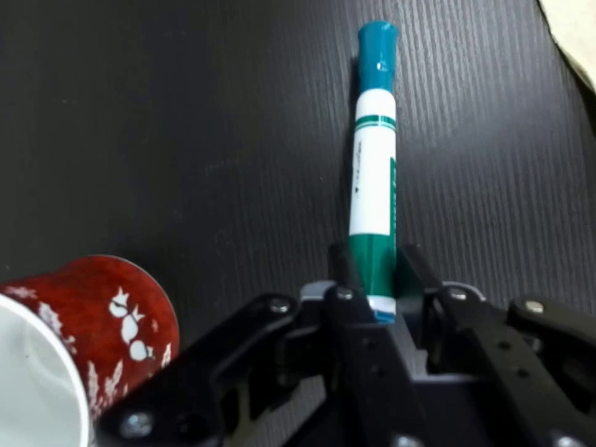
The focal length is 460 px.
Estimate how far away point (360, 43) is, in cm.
21.6
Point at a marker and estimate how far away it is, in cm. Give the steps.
Pixel: (374, 199)
Edges: (353, 171), (395, 171)
Span in the image = 395 - 353 = 42 px
Real span: about 1.7 cm
Distance = focal length * real span / span in the image = 460 * 1.7 / 42 = 18.6 cm
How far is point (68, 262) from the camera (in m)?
0.245
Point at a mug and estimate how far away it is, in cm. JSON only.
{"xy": [20, 354], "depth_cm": 23.9}
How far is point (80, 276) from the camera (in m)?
0.211
